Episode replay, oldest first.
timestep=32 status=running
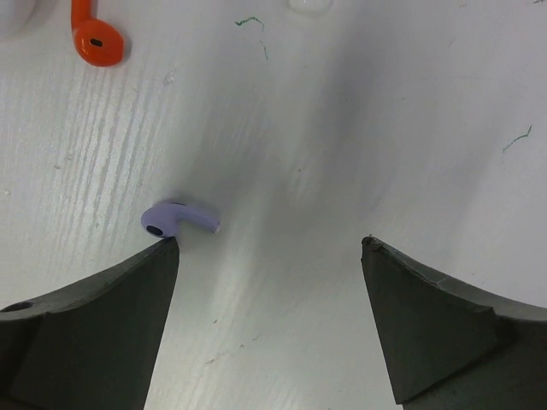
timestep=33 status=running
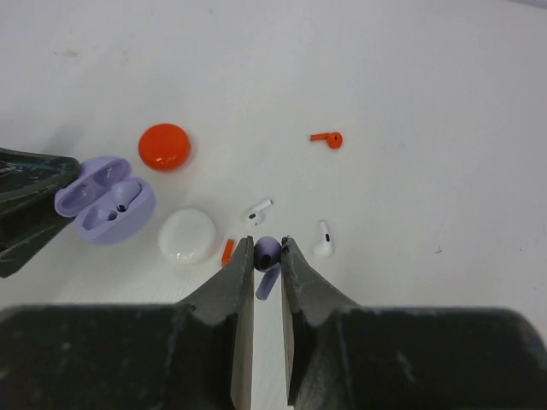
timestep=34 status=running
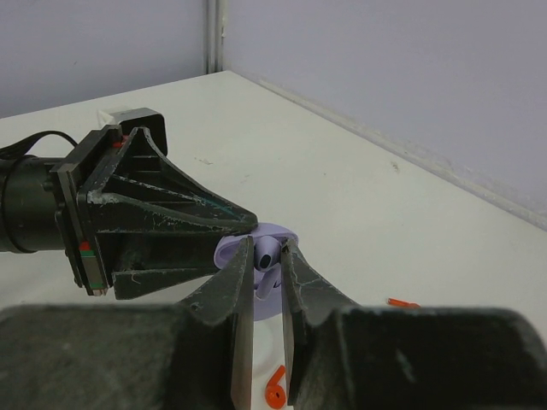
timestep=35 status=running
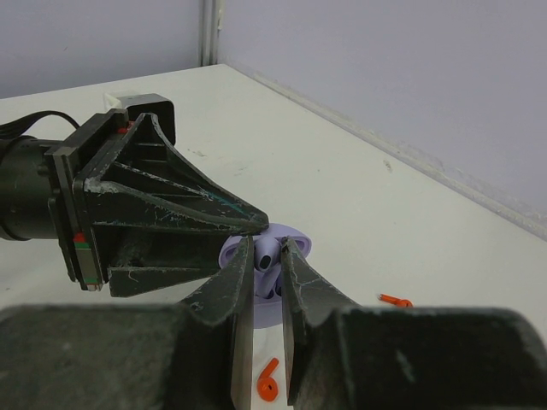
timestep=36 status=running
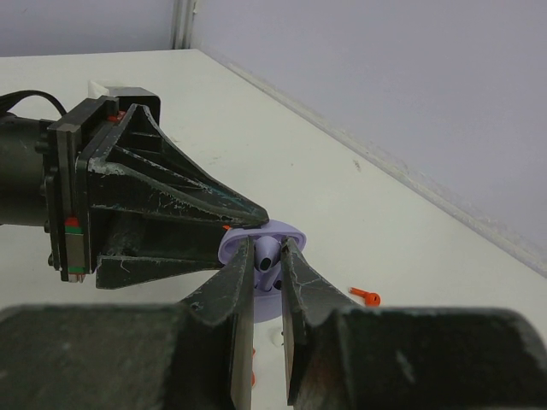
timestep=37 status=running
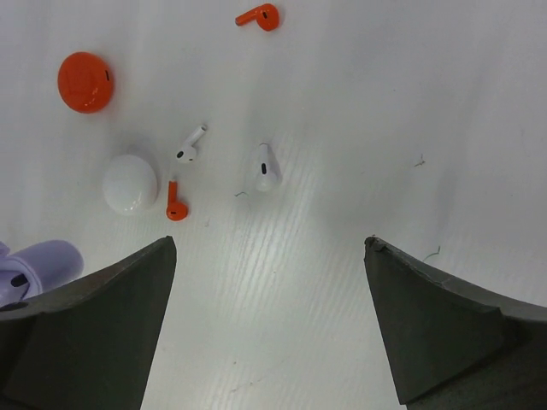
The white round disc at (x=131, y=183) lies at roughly 26.1 centimeters from the camera.
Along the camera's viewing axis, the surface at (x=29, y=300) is 8.1 centimeters out.
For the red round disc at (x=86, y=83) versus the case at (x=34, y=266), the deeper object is the red round disc.
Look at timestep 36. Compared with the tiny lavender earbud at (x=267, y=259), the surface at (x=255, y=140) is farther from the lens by 36.2 centimeters.
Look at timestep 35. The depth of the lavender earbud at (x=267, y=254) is 14.7 centimeters.
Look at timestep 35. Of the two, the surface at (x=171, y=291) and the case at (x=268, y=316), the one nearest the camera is the case at (x=268, y=316).
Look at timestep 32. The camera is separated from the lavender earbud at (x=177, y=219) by 14.7 centimeters.
